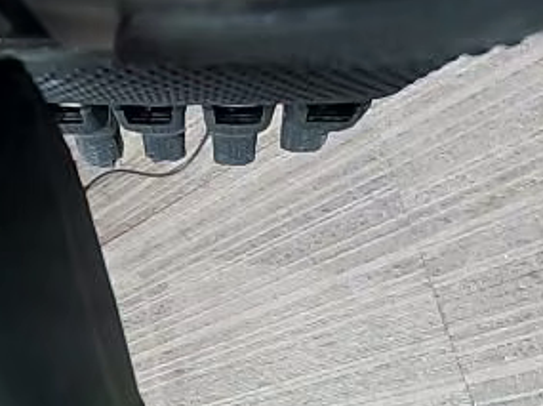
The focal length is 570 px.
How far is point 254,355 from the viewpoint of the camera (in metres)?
0.81

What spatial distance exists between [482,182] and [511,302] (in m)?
0.14

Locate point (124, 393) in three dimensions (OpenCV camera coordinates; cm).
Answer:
(-1.7, 2.2, 6.4)

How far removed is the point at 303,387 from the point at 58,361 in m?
0.74

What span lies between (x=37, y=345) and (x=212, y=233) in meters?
0.86

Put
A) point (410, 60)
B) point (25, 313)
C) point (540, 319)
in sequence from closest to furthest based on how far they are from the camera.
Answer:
point (25, 313) → point (410, 60) → point (540, 319)

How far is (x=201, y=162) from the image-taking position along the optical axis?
0.95 meters

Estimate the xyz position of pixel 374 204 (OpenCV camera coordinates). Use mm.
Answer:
(126, 5, 761)

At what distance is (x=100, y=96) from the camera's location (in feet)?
0.29

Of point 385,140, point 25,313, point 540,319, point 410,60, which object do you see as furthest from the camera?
point 385,140

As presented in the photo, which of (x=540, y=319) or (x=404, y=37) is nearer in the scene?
(x=404, y=37)

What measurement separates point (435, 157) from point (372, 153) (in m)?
0.08

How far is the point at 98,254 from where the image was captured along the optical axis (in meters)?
0.06

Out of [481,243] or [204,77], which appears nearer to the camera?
[204,77]

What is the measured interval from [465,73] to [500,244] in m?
0.21

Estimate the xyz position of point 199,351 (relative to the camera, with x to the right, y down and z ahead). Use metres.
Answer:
(-0.114, 0.231, 0.864)

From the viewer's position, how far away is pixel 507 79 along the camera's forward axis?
70.9 cm

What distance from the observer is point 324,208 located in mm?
800

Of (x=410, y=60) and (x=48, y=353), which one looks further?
(x=410, y=60)

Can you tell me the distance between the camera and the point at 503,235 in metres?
0.67

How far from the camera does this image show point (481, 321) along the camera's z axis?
65.8cm

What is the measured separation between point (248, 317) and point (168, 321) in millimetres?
164

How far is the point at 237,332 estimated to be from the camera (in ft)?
2.73
